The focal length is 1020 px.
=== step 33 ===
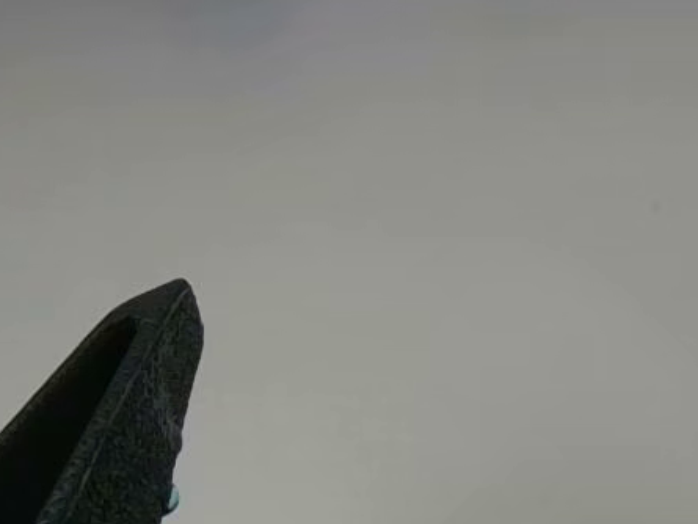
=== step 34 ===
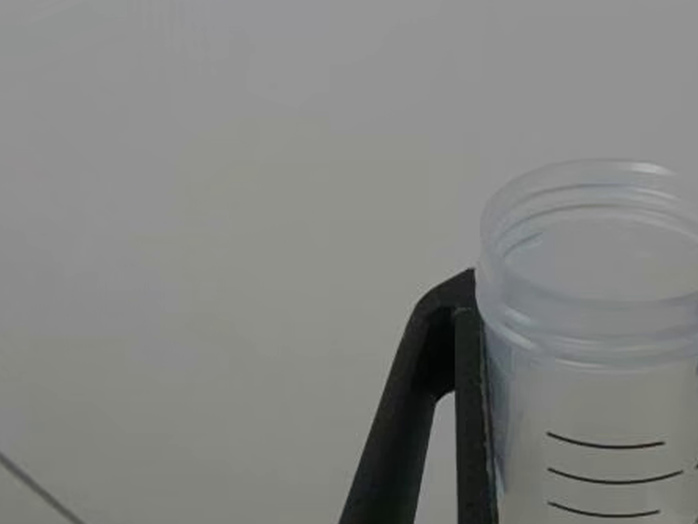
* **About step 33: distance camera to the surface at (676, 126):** 0.366 meters.
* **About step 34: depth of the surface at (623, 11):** 0.304 meters.
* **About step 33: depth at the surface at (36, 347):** 0.329 meters.
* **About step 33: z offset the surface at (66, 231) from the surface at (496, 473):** 0.115 meters.
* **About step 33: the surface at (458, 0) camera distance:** 0.469 meters.
